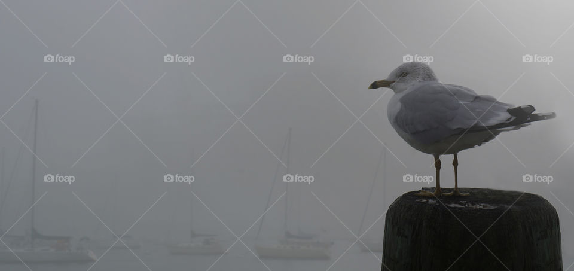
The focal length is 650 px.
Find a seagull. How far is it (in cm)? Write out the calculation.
Location: (446, 116)
Edges: (369, 87), (555, 116)
Span in the image = sqrt((555 - 369)^2 + (116 - 87)^2) = 188 px
Actual span: about 41.0 cm
Distance = focal length * actual span / span in the image = 650 * 41.0 / 188 = 141.8 cm
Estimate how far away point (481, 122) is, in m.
1.336
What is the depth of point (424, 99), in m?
1.425
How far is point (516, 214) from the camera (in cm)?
114.6
